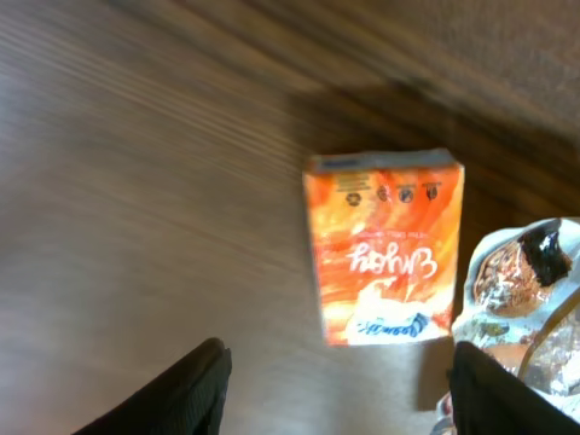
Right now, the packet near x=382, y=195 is 2.1 inches from the gripper tips.
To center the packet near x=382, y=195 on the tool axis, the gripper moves 0.6 inches to the right and 1.0 inches up.
